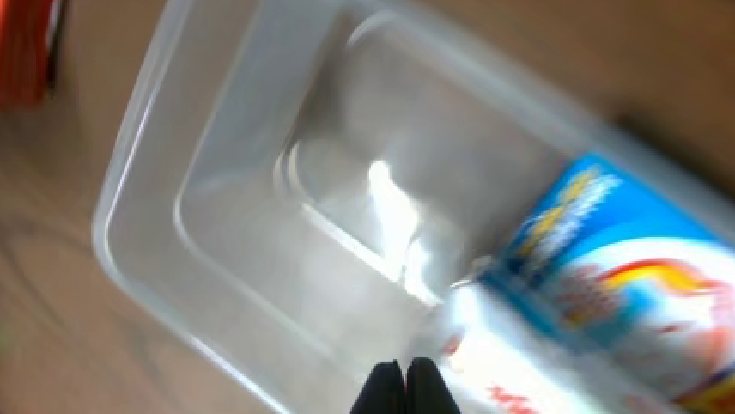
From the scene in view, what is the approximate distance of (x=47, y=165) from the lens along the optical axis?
328 millimetres

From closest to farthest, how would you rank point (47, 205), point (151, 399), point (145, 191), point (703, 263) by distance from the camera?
point (703, 263)
point (145, 191)
point (47, 205)
point (151, 399)

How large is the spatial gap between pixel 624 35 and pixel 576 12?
0.065 feet

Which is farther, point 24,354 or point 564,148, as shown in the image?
point 24,354

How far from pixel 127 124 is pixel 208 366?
0.145 meters

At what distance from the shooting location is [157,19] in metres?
0.272

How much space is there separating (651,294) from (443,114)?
0.353ft

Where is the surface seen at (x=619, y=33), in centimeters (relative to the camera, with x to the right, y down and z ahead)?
(9.4, -6.5, 20.1)

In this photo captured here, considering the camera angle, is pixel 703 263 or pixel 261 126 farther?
pixel 261 126

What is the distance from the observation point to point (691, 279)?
0.190m

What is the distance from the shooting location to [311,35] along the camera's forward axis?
0.807ft

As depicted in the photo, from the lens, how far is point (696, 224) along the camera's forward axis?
0.183m

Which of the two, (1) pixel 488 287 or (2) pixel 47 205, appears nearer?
(1) pixel 488 287

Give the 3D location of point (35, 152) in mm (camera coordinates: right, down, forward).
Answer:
(-188, -32, 328)

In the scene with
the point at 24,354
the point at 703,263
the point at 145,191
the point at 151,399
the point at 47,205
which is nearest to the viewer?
the point at 703,263

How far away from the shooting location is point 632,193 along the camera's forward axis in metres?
0.186

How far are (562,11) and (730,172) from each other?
8.9 centimetres

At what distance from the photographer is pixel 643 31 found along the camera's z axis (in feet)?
0.650

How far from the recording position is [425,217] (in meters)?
0.253

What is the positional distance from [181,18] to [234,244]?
0.114m

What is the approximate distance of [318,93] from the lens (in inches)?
9.97

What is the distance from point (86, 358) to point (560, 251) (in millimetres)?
311

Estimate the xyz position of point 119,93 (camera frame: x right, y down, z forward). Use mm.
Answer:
(-127, -58, 293)
